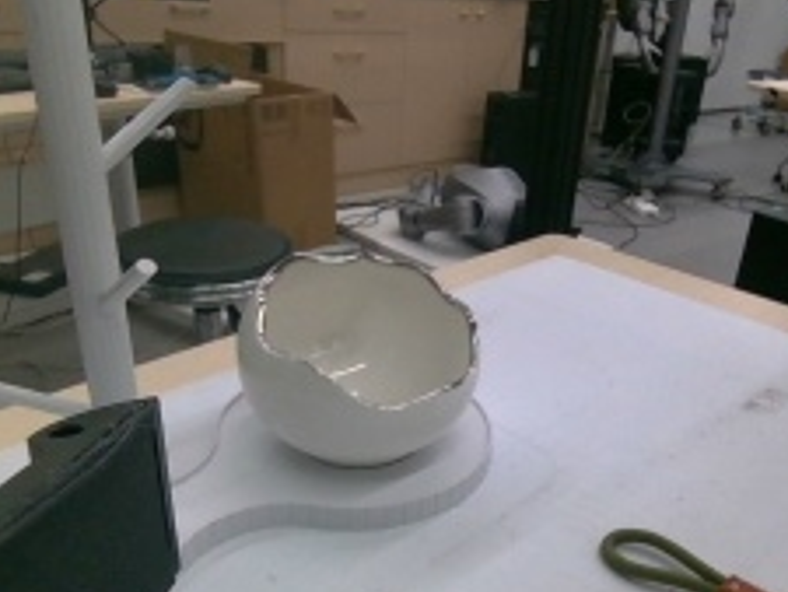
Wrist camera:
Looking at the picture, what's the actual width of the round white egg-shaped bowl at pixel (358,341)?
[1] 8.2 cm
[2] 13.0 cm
2
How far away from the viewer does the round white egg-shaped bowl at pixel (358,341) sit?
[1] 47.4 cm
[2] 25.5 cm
1
